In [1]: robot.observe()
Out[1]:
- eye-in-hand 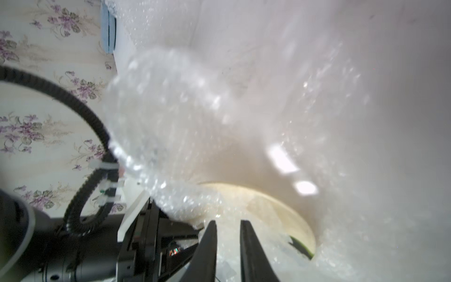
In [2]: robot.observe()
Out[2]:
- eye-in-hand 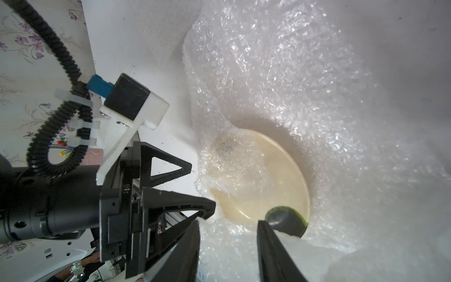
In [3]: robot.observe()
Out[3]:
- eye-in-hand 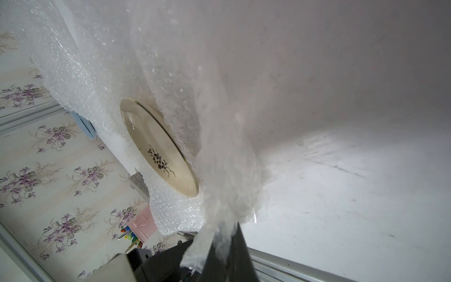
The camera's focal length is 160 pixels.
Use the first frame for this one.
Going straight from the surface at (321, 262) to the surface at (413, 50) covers 0.17 m.
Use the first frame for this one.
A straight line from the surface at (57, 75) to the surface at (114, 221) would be 0.66 m long.
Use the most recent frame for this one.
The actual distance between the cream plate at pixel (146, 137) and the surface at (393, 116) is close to 0.27 m.
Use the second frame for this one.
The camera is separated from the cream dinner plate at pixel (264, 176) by 0.21 m.
